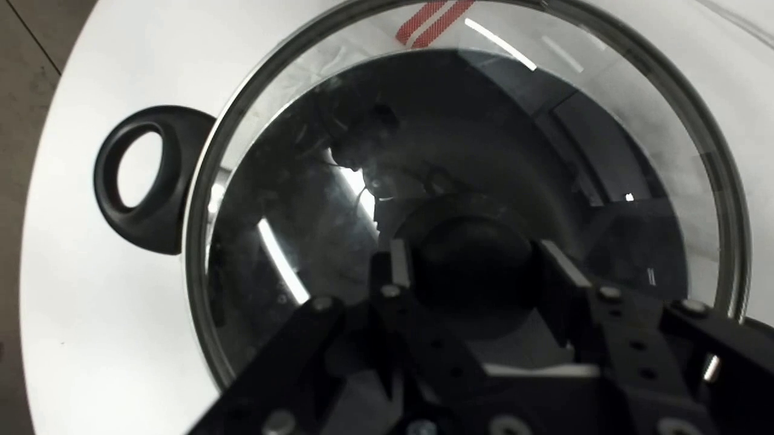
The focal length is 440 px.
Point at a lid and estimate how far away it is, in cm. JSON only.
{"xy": [496, 113], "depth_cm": 20.6}
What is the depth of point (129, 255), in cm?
35.4
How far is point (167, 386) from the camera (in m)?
0.353
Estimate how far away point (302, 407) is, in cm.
9.4
